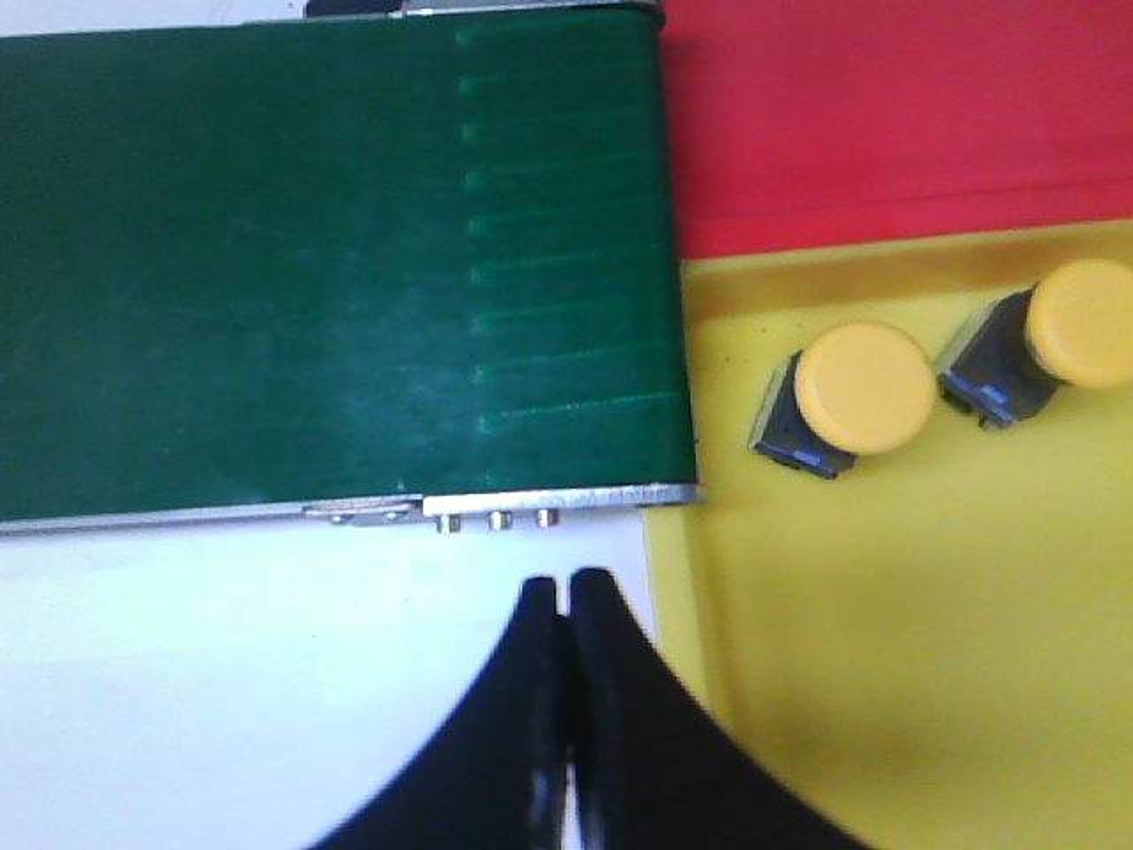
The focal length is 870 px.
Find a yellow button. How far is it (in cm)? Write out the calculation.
Pixel: (863, 376)
Edges: (834, 327), (894, 447)
Size in pixels = sqrt((894 - 834)^2 + (447 - 327)^2) = 134 px
Physical size ≈ 3.7 cm
Depth = focal length * physical size / size in pixels = 870 * 3.7 / 134 = 24.0 cm
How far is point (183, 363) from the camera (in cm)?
24.8
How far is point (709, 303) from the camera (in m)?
0.31
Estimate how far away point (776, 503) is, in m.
0.31
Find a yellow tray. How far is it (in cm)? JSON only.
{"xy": [907, 629], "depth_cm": 30.4}
